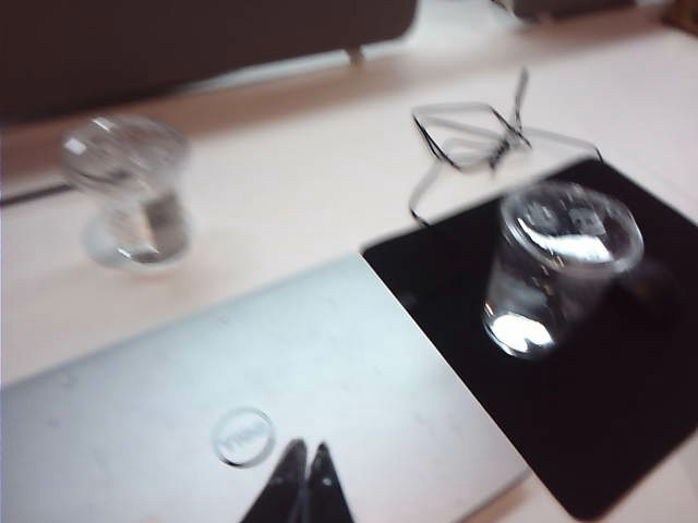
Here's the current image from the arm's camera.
pixel (x=129, y=376) depth (from camera): 36.2 cm
pixel (x=237, y=227) depth (from camera): 50.3 cm
pixel (x=414, y=309) depth (from camera): 44.2 cm
pixel (x=666, y=35) depth (from camera): 94.1 cm
pixel (x=653, y=235) depth (from camera): 53.9 cm
pixel (x=359, y=46) depth (from camera): 73.4 cm
pixel (x=94, y=76) camera distance: 57.8 cm
